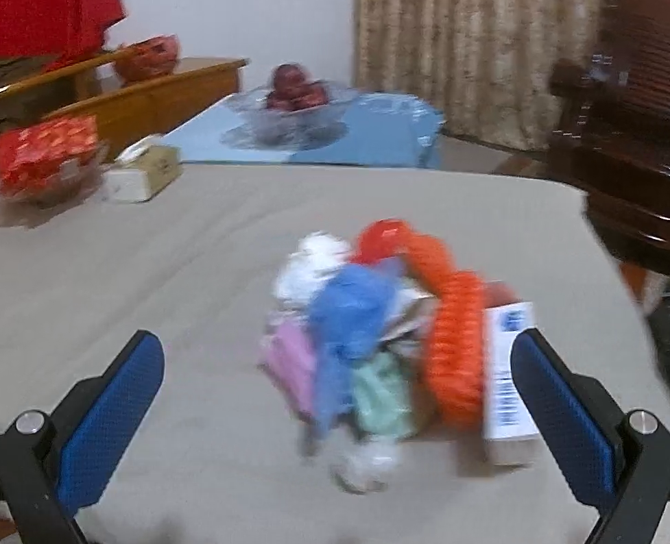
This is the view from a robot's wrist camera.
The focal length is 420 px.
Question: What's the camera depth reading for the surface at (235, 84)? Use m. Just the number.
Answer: 1.50

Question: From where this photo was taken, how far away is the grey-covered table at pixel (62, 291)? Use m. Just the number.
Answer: 0.43

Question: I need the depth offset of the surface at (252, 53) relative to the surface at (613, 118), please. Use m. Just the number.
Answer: 0.44

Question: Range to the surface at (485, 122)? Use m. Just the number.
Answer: 2.20

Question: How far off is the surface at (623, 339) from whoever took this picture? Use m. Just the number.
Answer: 0.33

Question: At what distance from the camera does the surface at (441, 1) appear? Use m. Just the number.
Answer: 1.98

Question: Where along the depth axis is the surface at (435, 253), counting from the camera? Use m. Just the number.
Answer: 0.36

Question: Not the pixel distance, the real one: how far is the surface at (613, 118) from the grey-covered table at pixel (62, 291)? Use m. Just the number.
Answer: 2.00

